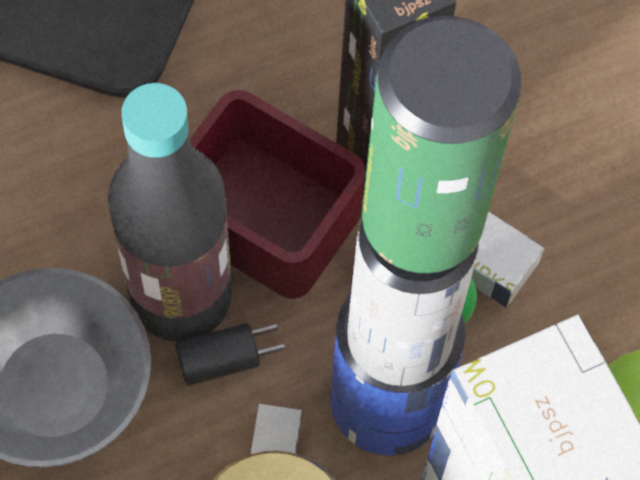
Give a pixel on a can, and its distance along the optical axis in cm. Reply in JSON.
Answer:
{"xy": [437, 141], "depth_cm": 62.7}

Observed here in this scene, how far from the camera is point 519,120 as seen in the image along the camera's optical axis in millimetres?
1064

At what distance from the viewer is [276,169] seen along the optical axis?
1.045m

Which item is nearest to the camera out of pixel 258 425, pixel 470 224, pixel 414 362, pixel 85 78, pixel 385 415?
pixel 470 224

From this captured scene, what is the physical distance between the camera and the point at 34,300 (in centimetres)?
99.1

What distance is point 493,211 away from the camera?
1.040 meters

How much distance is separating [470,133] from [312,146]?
380 mm

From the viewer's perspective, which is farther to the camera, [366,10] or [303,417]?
[303,417]

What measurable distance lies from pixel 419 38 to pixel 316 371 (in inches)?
15.41

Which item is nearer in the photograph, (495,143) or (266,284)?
(495,143)

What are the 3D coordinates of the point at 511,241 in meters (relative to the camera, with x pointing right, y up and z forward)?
(0.111, -0.001, 1.005)

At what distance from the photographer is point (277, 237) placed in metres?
1.027

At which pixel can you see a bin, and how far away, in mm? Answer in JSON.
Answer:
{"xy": [280, 191], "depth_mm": 1039}

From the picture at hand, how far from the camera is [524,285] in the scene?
102.2cm

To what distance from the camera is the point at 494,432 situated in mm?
763

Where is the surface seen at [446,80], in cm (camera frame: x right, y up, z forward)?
(4.6, 5.8, 63.2)

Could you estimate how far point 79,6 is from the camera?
1.078 m

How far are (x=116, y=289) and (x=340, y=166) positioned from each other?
150mm

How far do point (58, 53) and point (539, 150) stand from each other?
30.1 centimetres
